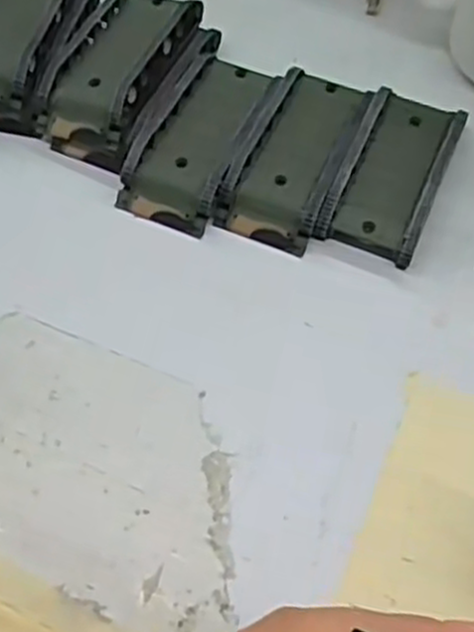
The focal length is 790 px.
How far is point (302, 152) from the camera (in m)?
0.351
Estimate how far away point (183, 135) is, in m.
0.360
